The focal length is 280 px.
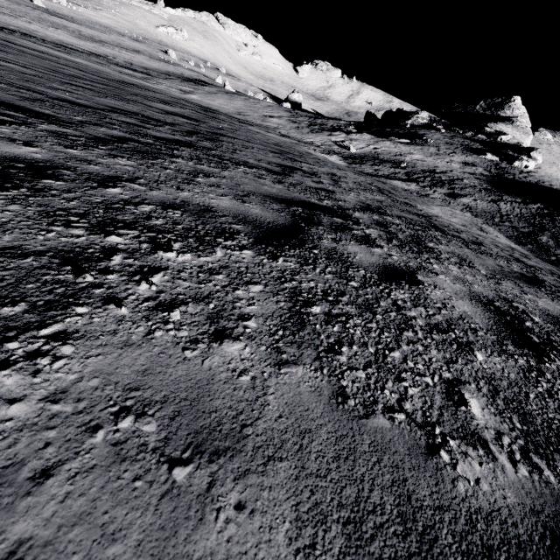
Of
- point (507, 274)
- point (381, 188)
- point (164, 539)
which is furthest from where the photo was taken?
point (381, 188)

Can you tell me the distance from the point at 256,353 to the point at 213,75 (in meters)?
84.7

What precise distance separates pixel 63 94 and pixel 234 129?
7354 millimetres

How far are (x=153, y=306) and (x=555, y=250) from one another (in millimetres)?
18506

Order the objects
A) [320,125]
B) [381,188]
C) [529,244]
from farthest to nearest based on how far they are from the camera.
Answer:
[320,125]
[529,244]
[381,188]

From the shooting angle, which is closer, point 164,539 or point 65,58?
point 164,539

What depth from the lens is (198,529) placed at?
604 millimetres

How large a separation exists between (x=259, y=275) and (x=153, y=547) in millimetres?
1315

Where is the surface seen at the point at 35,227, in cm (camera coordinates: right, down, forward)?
(-123, -27, 141)

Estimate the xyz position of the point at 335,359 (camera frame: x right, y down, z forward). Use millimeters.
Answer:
(253, 360, 1272)

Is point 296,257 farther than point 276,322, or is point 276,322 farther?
point 296,257

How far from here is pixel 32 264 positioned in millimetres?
1171

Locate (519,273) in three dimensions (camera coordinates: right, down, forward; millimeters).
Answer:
(4307, -118, 5039)

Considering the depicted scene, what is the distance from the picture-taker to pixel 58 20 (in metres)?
43.2

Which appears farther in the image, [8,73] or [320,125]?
[320,125]

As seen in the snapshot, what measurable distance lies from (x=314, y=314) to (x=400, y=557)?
1.00 metres

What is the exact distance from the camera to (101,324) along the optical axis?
3.33 ft

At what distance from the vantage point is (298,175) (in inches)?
275

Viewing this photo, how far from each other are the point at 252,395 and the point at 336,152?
1035 inches

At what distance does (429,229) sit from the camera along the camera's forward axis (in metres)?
6.20

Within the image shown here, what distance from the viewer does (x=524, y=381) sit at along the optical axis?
1661mm

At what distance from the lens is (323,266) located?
2215mm

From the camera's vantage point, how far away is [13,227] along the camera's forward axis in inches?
53.3
